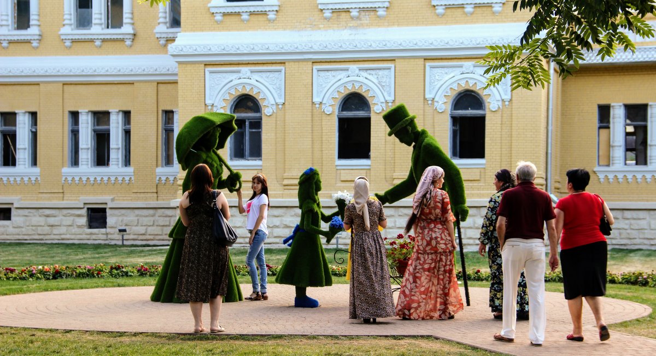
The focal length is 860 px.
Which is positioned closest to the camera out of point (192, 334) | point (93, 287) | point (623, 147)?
point (192, 334)

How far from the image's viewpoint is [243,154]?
77.0 feet

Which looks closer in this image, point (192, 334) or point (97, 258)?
point (192, 334)

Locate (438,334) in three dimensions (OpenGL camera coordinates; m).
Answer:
(1.16, -1.64, -9.02)

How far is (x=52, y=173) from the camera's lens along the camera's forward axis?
26.5 m

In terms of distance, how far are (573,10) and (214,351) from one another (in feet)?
14.6

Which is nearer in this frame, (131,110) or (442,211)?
(442,211)

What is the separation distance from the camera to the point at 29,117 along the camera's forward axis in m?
26.8

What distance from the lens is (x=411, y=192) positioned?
12.0m

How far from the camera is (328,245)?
72.8ft

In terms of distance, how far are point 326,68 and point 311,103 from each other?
1.01 metres

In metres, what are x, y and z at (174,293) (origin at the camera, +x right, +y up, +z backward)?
(-2.11, -1.59, -11.85)

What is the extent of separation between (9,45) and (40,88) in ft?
5.39

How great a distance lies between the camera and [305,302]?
11625 mm

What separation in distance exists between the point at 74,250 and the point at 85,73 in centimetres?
602

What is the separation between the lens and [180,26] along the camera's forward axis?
82.9 feet

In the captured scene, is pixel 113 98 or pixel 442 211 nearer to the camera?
pixel 442 211

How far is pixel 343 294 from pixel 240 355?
5.49 meters

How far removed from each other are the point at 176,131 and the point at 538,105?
35.4ft

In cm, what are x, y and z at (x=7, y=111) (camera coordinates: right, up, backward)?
(-992, 205, -2677)

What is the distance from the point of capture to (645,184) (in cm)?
2397

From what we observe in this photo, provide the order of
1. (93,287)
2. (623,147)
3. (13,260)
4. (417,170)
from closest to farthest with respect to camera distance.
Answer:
1. (417,170)
2. (93,287)
3. (13,260)
4. (623,147)

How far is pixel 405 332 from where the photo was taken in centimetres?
927
